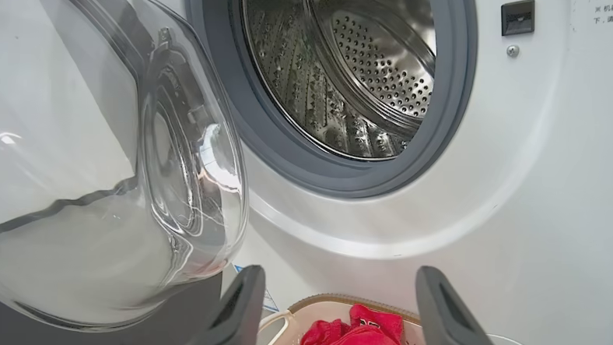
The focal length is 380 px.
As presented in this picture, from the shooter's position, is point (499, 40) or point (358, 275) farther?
point (358, 275)

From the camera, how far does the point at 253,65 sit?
0.54m

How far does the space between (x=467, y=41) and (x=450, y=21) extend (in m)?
0.02

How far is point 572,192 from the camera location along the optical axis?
0.955 feet

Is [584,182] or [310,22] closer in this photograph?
[584,182]

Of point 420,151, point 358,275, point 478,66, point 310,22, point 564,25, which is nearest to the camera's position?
point 564,25

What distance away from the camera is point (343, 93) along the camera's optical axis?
737mm

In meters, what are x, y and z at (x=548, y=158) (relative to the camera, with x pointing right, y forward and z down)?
(0.190, 0.290, -0.011)

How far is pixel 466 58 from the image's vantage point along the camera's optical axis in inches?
12.17

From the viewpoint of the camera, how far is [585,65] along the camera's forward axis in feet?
0.82

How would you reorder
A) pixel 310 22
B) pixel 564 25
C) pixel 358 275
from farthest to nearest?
pixel 310 22 → pixel 358 275 → pixel 564 25

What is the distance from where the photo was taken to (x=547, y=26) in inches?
10.43

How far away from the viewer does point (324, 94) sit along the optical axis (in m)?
0.71

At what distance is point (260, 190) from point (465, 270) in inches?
11.81

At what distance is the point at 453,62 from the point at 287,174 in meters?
0.26

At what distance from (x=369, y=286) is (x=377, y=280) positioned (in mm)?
22

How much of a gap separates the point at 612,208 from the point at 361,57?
526mm

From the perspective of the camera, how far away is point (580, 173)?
281mm

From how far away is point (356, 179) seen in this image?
17.68 inches

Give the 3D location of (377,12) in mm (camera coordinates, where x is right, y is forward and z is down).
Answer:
(127, 698, -281)

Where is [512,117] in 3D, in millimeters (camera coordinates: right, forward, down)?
(168, 308, -45)

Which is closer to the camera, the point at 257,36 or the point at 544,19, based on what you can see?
the point at 544,19

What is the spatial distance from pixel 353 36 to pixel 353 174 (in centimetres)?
35.5
